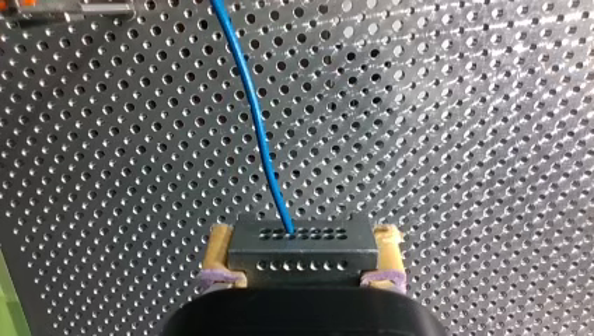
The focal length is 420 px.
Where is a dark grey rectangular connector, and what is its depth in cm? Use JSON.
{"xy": [301, 245], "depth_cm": 11.3}
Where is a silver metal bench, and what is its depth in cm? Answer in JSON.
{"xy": [456, 140], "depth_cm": 38.5}
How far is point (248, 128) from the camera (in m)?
0.38
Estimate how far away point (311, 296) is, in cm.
8.6
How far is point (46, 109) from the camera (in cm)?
38.2
